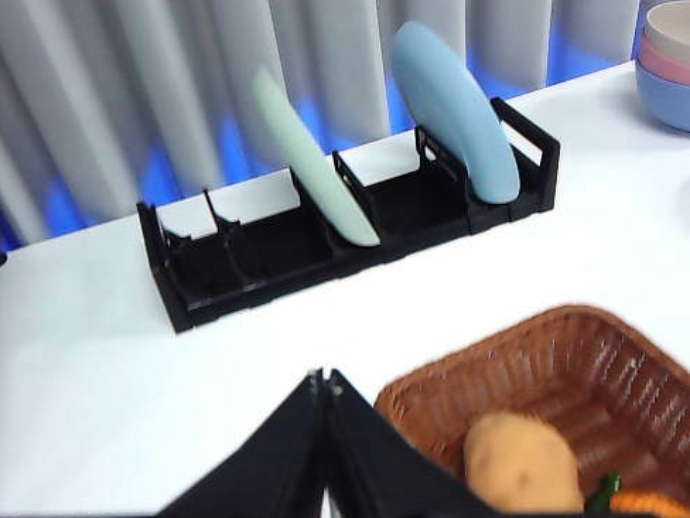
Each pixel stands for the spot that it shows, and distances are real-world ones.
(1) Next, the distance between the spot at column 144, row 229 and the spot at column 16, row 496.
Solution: 9.7 inches
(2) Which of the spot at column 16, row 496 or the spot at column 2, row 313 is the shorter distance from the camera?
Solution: The spot at column 16, row 496
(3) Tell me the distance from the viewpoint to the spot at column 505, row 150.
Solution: 22.5 inches
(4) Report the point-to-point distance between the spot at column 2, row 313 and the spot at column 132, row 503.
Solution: 11.6 inches
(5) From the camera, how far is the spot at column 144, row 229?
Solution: 23.7 inches
